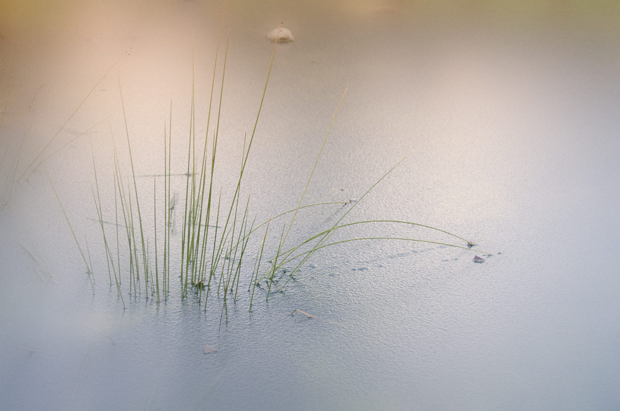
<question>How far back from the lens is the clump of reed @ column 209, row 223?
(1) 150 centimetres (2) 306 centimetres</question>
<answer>1</answer>
